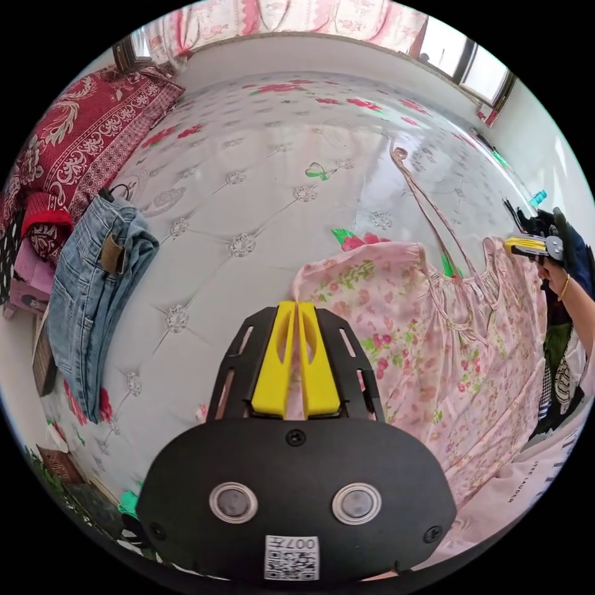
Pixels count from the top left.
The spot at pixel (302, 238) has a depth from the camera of 20.5 cm.
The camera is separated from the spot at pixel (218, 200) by 21.9 cm.
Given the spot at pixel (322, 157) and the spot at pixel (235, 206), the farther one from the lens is the spot at pixel (322, 157).
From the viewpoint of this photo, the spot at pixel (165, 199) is 22.3 cm away.
